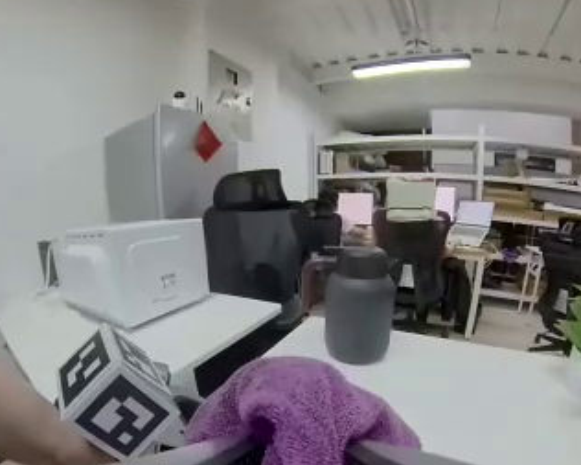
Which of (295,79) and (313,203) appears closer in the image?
(313,203)

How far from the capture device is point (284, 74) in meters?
3.001

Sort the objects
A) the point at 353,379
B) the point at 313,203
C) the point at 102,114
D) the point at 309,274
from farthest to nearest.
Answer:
the point at 313,203 > the point at 102,114 > the point at 309,274 > the point at 353,379

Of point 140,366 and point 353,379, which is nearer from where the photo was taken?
point 140,366

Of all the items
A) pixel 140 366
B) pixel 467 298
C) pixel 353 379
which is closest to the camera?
pixel 140 366

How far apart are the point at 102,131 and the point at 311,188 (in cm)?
255.0

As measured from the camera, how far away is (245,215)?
124.1 centimetres

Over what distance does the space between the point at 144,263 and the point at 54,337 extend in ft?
1.026

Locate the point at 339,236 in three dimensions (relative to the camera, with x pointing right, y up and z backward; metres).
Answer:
(0.414, -0.025, -2.354)

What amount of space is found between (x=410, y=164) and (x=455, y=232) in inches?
103.62

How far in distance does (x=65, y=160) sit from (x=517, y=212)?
3782 mm

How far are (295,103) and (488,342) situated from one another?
10.405 ft

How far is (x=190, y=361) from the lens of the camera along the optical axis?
485mm

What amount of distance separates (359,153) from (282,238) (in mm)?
3038

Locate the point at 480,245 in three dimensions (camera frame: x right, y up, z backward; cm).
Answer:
(163.1, -5.2, -210.7)

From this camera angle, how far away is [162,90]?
171.5 centimetres

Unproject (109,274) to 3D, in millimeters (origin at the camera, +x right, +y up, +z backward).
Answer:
(-425, -83, -587)

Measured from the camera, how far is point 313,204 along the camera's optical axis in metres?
2.448

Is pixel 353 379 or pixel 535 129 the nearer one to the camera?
pixel 353 379

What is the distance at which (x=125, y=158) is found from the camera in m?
1.292

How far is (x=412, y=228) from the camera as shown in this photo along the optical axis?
1.688 m

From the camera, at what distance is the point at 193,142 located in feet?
4.265

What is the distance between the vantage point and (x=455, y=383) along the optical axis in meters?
0.396
